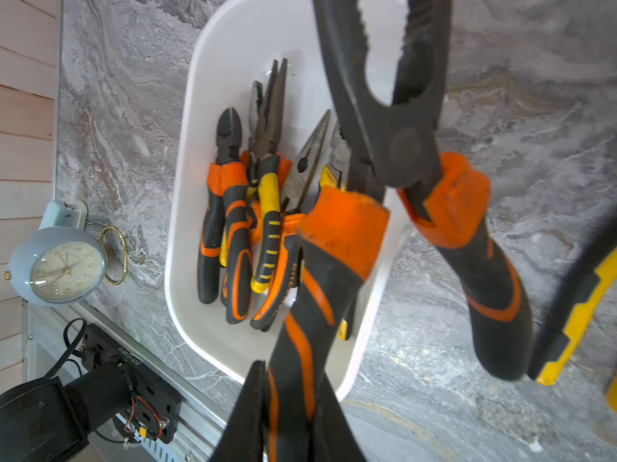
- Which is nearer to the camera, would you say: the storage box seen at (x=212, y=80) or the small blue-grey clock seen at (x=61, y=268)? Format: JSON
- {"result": "storage box"}
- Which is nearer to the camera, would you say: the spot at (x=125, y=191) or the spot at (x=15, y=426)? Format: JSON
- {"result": "spot at (x=15, y=426)"}
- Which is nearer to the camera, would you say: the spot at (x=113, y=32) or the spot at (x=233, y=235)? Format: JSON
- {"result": "spot at (x=233, y=235)"}
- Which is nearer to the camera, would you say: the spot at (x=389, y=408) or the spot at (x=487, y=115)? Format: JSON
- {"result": "spot at (x=487, y=115)"}
